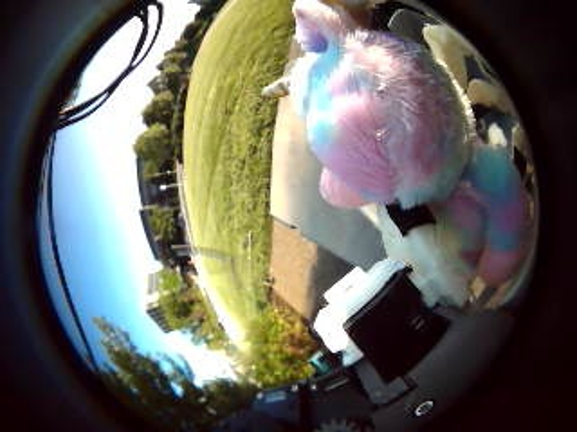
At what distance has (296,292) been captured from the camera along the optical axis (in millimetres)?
1493

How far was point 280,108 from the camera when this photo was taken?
386 millimetres

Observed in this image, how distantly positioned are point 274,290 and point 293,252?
3.117 feet

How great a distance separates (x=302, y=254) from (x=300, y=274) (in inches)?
10.35

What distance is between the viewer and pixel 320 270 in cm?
115.0

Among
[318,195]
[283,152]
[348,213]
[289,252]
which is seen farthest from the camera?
[289,252]

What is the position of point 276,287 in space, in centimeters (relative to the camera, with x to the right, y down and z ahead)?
(-15.7, 106.0, 180.2)

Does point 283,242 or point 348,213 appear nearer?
point 348,213

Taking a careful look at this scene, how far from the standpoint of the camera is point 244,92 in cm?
133.8

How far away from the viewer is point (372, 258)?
301 millimetres

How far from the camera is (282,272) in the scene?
160.8 centimetres

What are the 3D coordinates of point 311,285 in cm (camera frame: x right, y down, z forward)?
(23.4, 73.6, 128.0)

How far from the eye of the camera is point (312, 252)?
3.814 ft

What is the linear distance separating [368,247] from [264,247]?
1532mm

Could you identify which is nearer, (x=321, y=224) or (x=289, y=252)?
(x=321, y=224)

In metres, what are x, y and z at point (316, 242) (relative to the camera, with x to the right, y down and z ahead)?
(0.091, 0.093, 0.425)

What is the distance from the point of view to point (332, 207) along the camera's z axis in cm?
35.1

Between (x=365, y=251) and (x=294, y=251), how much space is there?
106.8 centimetres

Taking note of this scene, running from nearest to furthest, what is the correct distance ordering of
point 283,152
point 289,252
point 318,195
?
1. point 318,195
2. point 283,152
3. point 289,252

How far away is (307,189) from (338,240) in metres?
0.169

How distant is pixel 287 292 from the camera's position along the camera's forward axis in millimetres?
1634

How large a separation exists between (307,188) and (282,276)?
1.517 m

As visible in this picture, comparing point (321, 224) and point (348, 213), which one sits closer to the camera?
point (348, 213)
